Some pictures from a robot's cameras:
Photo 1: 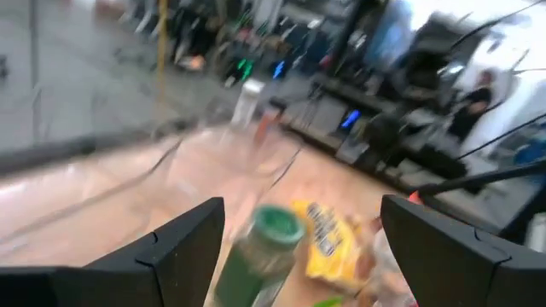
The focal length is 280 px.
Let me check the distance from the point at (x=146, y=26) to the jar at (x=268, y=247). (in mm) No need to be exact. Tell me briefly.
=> Around 4199 mm, point to point.
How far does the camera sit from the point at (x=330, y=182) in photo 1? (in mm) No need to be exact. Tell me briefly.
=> 599 mm.
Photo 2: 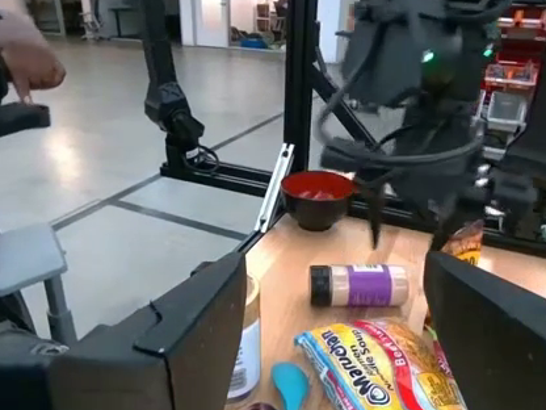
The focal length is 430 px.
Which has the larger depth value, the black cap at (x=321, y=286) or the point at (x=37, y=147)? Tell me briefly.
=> That's the point at (x=37, y=147).
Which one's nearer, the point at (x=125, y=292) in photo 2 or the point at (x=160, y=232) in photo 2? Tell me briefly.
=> Should be the point at (x=125, y=292) in photo 2.
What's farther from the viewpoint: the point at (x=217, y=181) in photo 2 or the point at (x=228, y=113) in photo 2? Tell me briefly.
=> The point at (x=228, y=113) in photo 2 is more distant.
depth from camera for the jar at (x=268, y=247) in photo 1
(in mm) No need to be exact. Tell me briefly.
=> It's 205 mm away.
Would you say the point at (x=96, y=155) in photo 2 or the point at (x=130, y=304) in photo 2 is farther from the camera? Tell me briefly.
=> the point at (x=96, y=155) in photo 2
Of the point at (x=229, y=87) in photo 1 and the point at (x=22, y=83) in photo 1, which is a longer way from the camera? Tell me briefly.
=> The farther one is the point at (x=229, y=87) in photo 1.
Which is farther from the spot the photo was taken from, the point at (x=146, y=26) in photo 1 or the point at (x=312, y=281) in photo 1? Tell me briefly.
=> The point at (x=146, y=26) in photo 1 is deeper.
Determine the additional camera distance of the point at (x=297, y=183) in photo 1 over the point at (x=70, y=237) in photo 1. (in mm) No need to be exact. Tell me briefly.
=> The gap is 277 mm.
